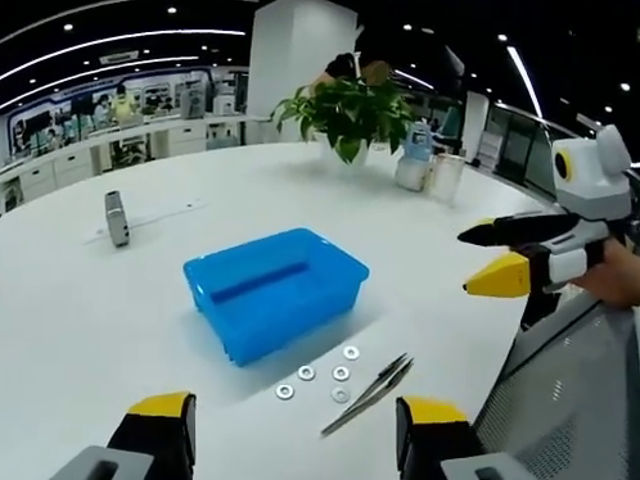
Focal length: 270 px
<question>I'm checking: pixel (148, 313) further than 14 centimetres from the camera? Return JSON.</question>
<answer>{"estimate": true}</answer>
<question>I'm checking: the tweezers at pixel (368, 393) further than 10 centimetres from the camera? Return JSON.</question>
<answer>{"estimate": true}</answer>
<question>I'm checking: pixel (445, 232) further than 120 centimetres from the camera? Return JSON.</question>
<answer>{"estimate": false}</answer>
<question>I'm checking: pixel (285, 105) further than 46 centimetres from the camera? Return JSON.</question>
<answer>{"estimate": true}</answer>
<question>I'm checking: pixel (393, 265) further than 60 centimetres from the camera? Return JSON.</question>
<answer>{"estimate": false}</answer>
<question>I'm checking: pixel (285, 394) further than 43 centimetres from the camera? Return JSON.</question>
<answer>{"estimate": false}</answer>
